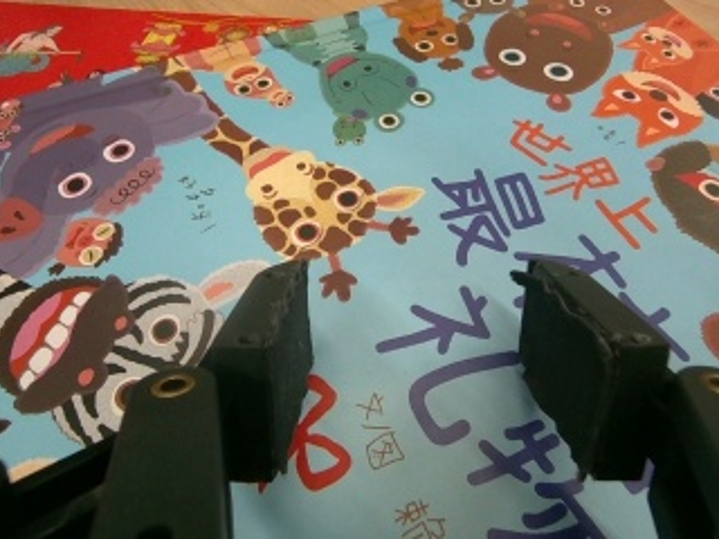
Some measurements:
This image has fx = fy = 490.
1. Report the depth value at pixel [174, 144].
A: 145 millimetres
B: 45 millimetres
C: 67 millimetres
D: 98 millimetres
A: 145 millimetres
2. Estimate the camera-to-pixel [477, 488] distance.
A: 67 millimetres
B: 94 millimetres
B: 94 millimetres
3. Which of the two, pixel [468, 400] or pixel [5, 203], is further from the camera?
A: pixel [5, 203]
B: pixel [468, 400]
A: pixel [5, 203]
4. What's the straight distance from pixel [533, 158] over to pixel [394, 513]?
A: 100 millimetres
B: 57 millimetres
A: 100 millimetres
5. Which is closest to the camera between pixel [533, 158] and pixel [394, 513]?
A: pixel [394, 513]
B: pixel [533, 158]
A: pixel [394, 513]
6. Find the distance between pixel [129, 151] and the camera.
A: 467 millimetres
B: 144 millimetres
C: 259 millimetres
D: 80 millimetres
B: 144 millimetres
